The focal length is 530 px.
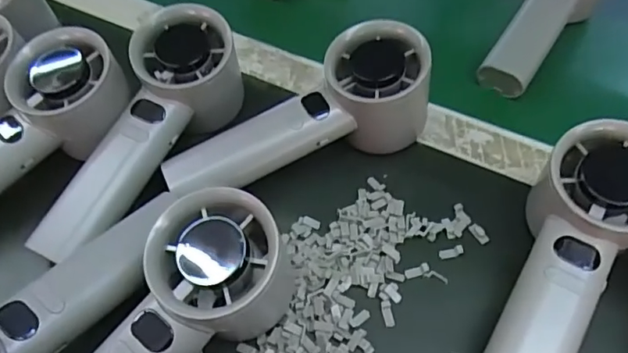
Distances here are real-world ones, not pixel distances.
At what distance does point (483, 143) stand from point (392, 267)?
109 mm

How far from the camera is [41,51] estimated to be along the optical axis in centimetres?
29.3

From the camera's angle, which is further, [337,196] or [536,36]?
[536,36]

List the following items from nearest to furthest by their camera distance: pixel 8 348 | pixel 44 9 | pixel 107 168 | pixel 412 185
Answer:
pixel 8 348 → pixel 107 168 → pixel 412 185 → pixel 44 9

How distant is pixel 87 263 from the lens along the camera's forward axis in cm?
25.7

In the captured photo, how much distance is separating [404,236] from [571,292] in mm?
86

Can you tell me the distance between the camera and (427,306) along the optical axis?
0.267 m

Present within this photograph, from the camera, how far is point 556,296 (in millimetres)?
235

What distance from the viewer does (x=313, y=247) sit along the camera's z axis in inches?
11.14

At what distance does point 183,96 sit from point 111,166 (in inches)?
2.18

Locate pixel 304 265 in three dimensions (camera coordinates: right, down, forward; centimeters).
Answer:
(-0.5, 4.6, 27.4)

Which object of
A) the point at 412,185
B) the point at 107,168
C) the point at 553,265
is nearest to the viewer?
the point at 553,265

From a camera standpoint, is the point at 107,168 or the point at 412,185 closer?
the point at 107,168

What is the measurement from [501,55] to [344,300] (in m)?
0.203

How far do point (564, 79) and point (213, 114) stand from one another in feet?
1.073

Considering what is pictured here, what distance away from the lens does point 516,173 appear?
1.042 ft

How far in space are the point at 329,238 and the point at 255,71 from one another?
0.472 ft

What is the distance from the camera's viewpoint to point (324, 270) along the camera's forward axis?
0.899 feet

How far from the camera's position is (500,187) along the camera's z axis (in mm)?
310

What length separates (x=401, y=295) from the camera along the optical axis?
0.889ft

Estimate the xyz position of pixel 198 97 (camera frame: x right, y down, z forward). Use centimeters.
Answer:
(-6.6, -4.5, 30.3)

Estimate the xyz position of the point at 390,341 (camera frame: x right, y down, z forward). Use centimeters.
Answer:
(3.7, 8.0, 25.9)
